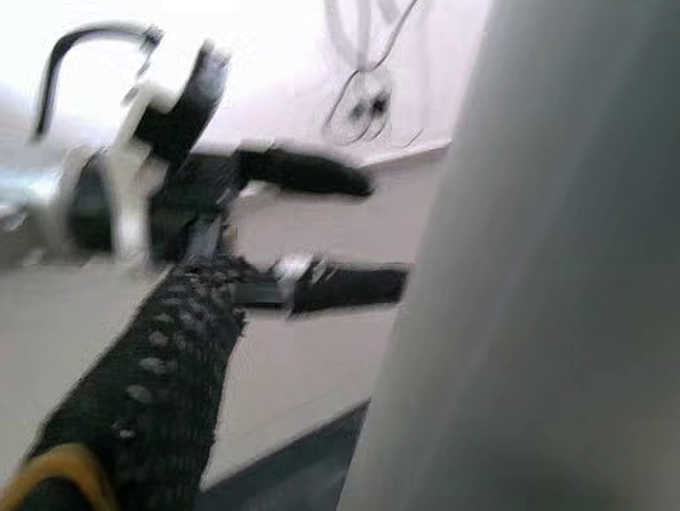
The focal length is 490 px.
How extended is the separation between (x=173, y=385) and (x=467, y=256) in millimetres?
47

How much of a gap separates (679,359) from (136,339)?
0.073 metres

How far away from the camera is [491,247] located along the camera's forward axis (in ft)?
0.225

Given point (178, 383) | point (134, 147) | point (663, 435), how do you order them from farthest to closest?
point (134, 147), point (178, 383), point (663, 435)

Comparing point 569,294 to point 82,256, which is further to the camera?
point 82,256

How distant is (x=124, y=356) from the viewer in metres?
0.069

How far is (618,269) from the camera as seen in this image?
5.8 centimetres

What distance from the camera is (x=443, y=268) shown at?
3.16 inches

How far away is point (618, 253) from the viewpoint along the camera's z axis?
0.189 ft

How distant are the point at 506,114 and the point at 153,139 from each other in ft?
0.489

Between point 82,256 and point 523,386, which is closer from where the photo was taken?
point 523,386

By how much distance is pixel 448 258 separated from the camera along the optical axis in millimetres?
79

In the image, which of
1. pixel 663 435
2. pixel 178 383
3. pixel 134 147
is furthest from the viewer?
pixel 134 147

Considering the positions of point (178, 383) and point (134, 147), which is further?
point (134, 147)

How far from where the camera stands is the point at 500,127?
0.064 metres

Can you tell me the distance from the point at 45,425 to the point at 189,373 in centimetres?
1.9

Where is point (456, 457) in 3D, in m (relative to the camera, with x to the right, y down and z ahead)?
(0.021, 0.035, 0.086)

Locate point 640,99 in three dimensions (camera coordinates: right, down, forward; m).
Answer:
(0.032, -0.017, 0.052)

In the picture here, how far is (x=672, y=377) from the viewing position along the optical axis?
6.3 cm

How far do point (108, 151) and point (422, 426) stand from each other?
0.154m

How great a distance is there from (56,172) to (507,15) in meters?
0.173

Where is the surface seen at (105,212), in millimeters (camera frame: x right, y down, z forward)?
(-93, -17, 192)

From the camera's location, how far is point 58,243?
0.642 feet
